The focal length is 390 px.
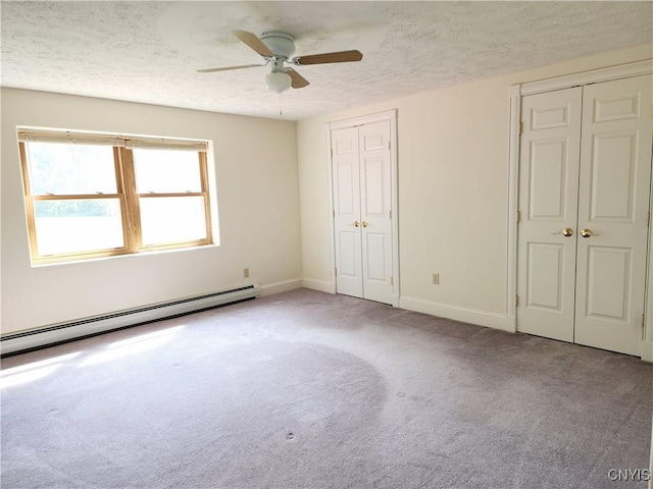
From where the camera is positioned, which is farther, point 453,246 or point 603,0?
point 453,246

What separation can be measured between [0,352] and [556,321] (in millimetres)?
4959

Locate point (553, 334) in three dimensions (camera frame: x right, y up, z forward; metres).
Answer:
(2.03, -0.81, 3.50)

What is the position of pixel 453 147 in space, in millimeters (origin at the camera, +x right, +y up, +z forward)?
(1292, 991, 3982)

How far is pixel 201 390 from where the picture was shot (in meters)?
2.80

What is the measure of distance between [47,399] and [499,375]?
10.6ft

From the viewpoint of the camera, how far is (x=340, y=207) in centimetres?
522

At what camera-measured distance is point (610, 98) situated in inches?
120

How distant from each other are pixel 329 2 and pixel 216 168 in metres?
3.15

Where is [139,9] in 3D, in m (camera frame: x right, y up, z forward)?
(-1.00, 1.26, 2.10)

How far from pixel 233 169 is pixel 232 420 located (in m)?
3.39

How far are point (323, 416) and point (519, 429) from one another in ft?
3.72

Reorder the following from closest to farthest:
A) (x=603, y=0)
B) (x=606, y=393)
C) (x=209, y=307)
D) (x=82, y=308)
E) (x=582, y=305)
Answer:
(x=603, y=0)
(x=606, y=393)
(x=582, y=305)
(x=82, y=308)
(x=209, y=307)

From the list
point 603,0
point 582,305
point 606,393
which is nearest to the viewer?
point 603,0

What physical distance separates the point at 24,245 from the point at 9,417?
1.75 meters

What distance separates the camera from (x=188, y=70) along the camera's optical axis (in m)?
3.12

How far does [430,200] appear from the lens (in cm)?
425

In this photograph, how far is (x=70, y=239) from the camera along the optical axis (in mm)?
4008

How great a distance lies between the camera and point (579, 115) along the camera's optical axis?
3186 millimetres

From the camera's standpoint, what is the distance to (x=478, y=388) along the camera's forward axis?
106 inches

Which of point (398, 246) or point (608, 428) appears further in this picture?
point (398, 246)

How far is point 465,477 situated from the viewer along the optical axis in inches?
73.7
